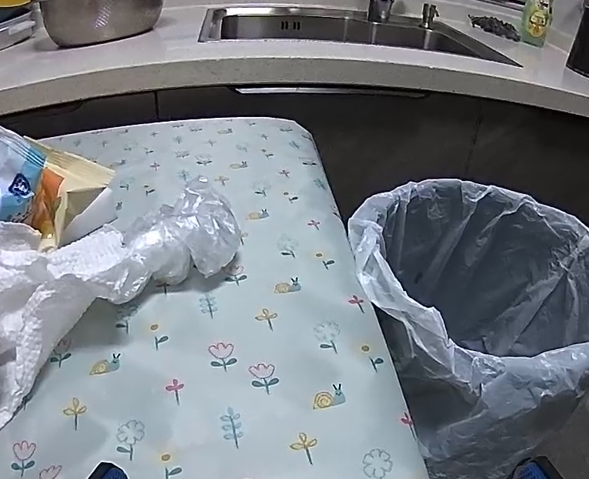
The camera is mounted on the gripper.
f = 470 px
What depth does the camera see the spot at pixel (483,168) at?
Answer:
31.4 in
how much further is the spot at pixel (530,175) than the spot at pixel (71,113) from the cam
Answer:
7.3 in
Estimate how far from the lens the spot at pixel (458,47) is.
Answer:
38.2 in
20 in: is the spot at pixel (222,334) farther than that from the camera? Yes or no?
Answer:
no
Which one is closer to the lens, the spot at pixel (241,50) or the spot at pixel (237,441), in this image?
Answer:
the spot at pixel (237,441)
